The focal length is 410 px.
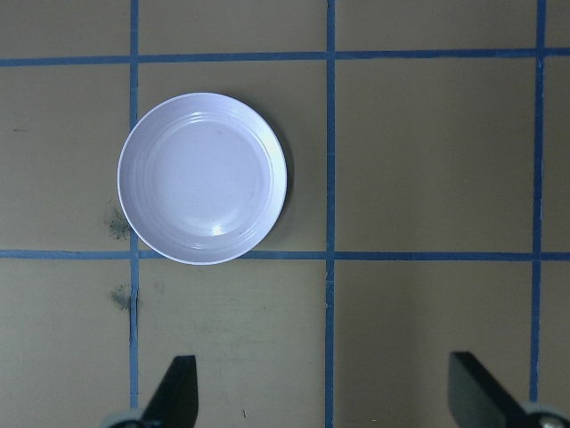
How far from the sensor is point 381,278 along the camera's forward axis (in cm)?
48.5

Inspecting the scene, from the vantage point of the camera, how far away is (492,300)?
1.568 feet

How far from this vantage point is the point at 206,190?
49.2cm

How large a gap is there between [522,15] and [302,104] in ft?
0.897

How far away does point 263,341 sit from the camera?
49.3 cm

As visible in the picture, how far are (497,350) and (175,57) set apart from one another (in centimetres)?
51.5

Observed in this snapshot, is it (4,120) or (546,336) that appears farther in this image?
(4,120)

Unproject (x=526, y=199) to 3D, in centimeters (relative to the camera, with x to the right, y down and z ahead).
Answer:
(27.4, -1.4, 47.5)

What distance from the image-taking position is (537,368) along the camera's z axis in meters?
0.476

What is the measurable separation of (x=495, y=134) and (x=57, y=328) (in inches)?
22.68

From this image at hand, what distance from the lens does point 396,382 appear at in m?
0.485

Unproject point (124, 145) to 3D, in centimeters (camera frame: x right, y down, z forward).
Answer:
(-19.0, -7.5, 47.2)

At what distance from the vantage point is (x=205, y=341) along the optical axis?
0.497 m

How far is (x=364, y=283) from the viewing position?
0.486 metres

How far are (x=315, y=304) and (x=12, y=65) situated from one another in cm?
47.5

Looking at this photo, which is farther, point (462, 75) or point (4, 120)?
point (4, 120)

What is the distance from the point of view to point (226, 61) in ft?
1.618

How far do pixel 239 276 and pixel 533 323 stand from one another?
348 millimetres

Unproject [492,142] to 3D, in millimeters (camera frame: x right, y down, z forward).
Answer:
(234, -80, 477)

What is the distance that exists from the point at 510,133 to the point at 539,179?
6.3 centimetres
